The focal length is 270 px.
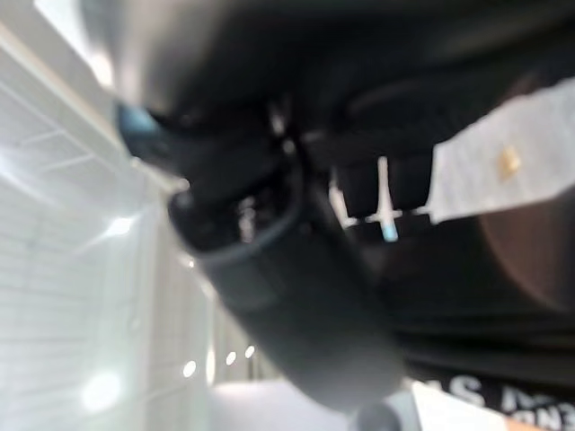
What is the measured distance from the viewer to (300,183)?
67 millimetres

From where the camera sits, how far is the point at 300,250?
71 millimetres

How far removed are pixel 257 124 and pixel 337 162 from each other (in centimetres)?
2.2

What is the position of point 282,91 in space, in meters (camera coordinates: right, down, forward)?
(-0.001, -0.029, 0.058)

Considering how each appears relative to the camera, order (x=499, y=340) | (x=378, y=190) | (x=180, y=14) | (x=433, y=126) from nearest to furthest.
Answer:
(x=180, y=14) < (x=433, y=126) < (x=499, y=340) < (x=378, y=190)

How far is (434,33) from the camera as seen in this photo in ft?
0.16

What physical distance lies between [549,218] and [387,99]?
0.225ft

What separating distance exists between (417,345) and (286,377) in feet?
0.15

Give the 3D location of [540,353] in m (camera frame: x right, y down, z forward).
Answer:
(0.074, 0.038, 0.079)

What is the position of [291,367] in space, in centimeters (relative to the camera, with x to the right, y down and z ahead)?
(0.1, 4.5, 8.5)

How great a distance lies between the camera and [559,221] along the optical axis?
0.270ft

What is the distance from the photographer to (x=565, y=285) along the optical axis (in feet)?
0.26

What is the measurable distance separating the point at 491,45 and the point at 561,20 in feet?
0.03

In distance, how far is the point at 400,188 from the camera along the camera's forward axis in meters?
0.12

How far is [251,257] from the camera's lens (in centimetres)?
6.8

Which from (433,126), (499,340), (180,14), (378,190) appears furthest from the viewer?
(378,190)

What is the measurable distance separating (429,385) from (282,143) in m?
0.10

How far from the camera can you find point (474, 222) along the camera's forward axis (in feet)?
0.30

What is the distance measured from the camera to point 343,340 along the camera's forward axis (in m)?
0.09

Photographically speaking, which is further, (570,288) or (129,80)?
(570,288)

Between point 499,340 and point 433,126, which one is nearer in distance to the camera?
point 433,126

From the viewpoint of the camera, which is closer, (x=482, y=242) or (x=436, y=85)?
(x=436, y=85)
